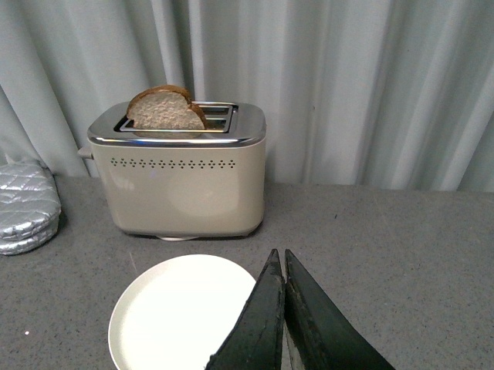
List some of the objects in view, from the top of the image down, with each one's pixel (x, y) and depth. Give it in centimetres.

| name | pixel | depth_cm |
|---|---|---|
| bread slice | [170, 106] | 40.8 |
| beige toaster | [169, 184] | 43.8 |
| silver quilted oven mitt | [30, 205] | 51.3 |
| white plate | [176, 314] | 38.8 |

